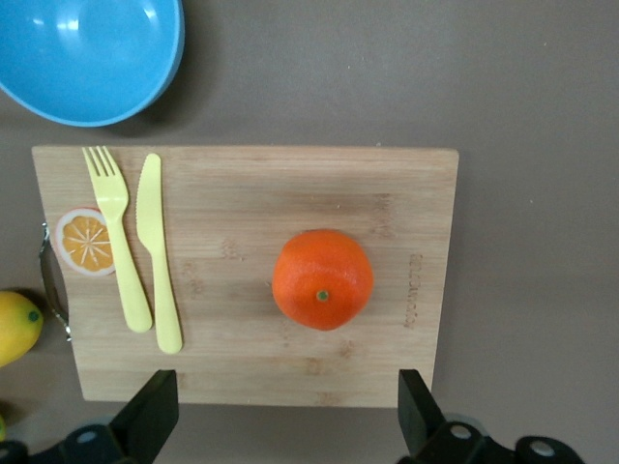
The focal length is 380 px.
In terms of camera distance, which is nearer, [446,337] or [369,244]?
[369,244]

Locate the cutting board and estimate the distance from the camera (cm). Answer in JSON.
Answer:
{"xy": [242, 193], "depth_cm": 29.4}

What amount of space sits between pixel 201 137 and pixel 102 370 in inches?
9.22

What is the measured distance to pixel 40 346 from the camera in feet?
1.159

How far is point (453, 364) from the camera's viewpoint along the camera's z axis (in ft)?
1.153

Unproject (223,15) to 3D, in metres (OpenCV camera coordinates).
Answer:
(-0.065, -0.160, 0.271)

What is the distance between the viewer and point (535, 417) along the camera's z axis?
0.367m

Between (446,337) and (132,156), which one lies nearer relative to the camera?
(132,156)

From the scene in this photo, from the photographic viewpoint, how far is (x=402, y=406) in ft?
0.467

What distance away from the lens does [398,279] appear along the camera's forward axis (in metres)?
0.312

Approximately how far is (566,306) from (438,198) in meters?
0.164

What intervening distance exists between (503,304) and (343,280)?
0.171 m

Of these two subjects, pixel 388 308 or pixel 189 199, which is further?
pixel 388 308

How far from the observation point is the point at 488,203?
307 mm

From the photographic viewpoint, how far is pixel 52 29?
0.842 feet

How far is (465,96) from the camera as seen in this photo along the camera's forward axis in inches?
11.20

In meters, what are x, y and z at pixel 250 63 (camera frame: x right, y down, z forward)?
(-0.046, -0.130, 0.280)

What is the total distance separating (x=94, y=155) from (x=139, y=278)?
0.343 ft
